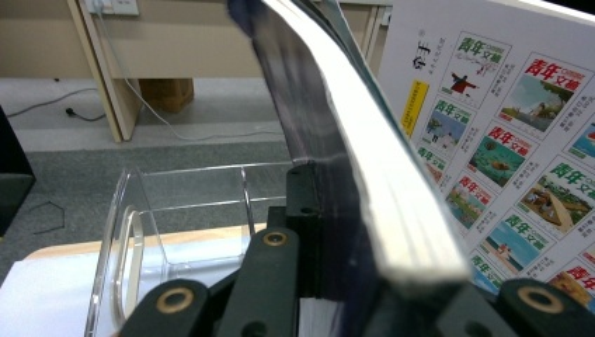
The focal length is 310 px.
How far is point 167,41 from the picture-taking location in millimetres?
1245

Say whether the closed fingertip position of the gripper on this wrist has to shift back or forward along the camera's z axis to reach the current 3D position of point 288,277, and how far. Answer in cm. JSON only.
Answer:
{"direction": "back", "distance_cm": 5.2}

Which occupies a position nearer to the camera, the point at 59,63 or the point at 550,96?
the point at 550,96

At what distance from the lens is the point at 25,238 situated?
104.1cm

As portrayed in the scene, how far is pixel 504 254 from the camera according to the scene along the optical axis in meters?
0.170

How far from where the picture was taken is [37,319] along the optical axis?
0.263 metres

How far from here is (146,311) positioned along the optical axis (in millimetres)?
55

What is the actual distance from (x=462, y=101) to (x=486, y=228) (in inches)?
2.96

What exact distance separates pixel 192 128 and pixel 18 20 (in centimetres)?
78.2

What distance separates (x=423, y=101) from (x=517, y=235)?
0.297 ft

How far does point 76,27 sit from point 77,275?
1224mm

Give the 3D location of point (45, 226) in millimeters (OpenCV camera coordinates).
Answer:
(-904, 207, 1085)

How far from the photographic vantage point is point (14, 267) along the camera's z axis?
0.970ft

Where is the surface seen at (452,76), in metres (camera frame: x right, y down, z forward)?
(0.086, -0.051, 0.166)

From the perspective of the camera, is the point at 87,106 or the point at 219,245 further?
the point at 87,106

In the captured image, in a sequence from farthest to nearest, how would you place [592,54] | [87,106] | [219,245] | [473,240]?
[87,106] > [219,245] > [473,240] > [592,54]

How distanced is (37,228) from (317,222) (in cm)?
137.8

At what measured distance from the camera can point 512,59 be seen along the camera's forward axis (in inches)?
5.59

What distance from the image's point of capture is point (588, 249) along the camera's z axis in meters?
0.136

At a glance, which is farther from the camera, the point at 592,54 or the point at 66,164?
the point at 66,164

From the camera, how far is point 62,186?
1.238 metres

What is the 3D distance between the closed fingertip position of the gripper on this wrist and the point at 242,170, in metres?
0.149

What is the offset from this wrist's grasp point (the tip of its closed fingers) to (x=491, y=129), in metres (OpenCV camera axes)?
(0.095, -0.028, 0.048)

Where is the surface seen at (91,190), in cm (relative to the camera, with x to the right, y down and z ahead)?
(-84.2, 8.7, 124.1)

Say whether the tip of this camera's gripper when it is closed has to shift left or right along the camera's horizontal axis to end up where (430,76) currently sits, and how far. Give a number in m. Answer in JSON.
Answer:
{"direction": "right", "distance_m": 0.068}

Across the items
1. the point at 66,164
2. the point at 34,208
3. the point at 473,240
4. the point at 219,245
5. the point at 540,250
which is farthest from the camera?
the point at 66,164

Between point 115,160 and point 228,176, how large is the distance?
137.7 cm
